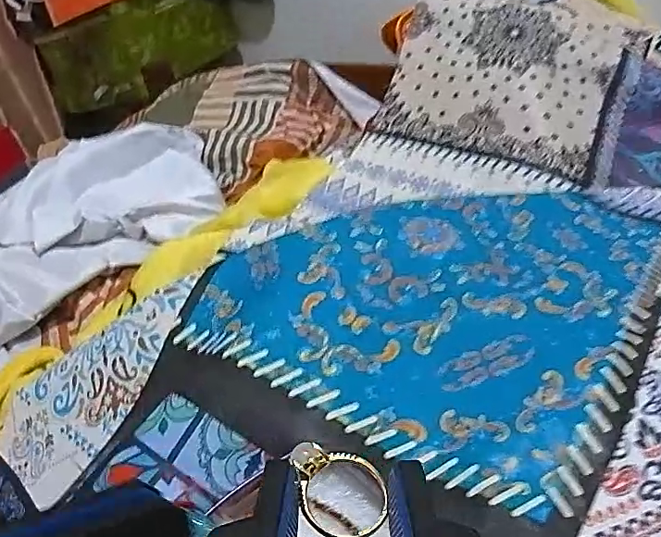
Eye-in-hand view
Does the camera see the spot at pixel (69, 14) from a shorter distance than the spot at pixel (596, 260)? no
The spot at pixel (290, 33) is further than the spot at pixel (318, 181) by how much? 1109 millimetres
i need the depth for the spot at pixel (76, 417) 305 millimetres
